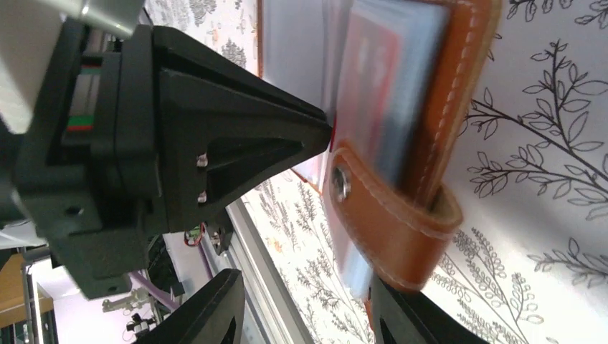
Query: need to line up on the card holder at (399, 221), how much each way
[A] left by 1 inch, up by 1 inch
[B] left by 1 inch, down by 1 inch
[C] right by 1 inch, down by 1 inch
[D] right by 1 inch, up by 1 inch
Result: D
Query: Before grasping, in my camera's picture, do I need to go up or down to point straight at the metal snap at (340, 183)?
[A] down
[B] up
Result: B
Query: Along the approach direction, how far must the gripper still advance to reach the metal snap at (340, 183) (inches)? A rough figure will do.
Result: 1 inch
